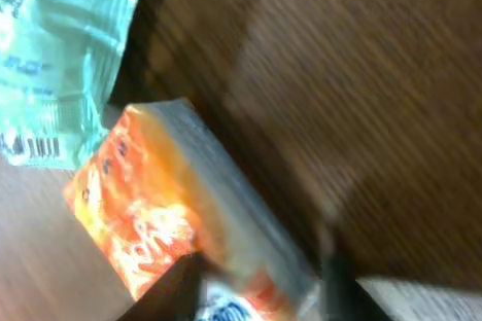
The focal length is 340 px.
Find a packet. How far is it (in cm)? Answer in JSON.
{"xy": [181, 172], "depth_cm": 9.0}
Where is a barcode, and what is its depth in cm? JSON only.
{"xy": [33, 147], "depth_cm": 10.8}
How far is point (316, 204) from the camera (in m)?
0.10
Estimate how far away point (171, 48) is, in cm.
11.4
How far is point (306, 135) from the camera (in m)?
0.10
